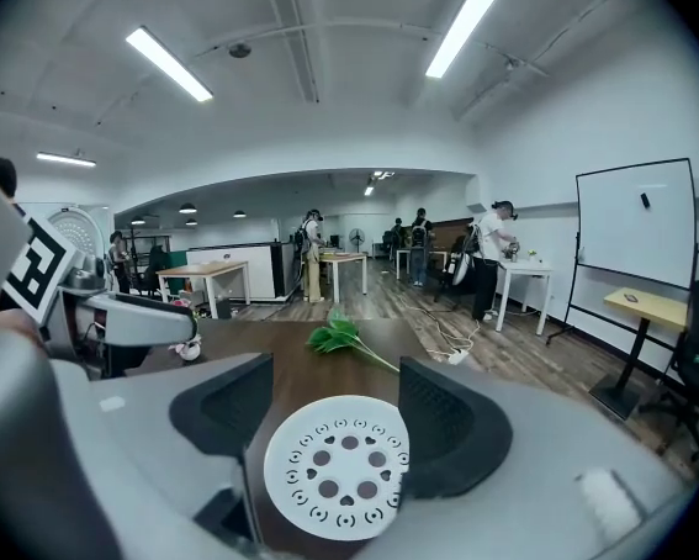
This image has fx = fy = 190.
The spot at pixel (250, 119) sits 7.0 feet from the camera.
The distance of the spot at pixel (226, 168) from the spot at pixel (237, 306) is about 7.6 feet.
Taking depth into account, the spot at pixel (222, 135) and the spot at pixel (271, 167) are 3.9 feet apart.
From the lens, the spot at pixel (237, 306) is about 8.9 feet away.
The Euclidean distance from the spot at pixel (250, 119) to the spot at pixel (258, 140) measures 1.4 feet.
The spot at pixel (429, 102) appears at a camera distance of 6.9 feet.
